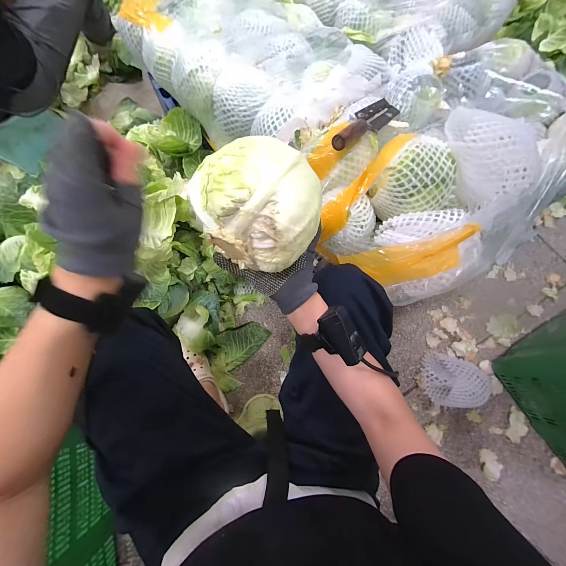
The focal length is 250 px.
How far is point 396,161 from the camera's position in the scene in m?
0.484

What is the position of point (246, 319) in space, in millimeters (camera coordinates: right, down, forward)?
(-120, 119, 809)

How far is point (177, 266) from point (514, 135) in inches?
31.28

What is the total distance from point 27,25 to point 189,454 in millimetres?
1252

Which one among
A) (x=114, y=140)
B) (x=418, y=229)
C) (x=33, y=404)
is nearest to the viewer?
(x=114, y=140)

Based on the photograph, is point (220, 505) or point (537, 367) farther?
point (537, 367)

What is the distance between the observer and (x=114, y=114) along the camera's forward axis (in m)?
1.069

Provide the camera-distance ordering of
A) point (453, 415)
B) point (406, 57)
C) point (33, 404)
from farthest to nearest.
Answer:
point (453, 415) > point (406, 57) > point (33, 404)

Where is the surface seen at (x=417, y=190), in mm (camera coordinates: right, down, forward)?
(254, -176, 472)

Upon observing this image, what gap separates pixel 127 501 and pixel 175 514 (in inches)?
2.51

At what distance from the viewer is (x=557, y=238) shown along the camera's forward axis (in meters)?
0.930

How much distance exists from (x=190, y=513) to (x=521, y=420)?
2.928ft

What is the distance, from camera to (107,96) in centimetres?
112.6

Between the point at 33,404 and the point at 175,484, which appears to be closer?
the point at 33,404

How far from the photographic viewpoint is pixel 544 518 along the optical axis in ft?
2.090

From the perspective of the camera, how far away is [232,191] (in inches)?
9.22

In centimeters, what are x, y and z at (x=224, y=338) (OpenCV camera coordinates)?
(-18.4, 17.4, 78.4)

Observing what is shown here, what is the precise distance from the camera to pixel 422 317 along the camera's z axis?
82.8 cm

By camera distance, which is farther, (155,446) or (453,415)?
(453,415)

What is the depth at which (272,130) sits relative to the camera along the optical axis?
1.867 ft

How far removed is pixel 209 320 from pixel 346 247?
433 mm

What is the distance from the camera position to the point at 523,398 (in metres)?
0.695

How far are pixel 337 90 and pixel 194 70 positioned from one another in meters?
0.350
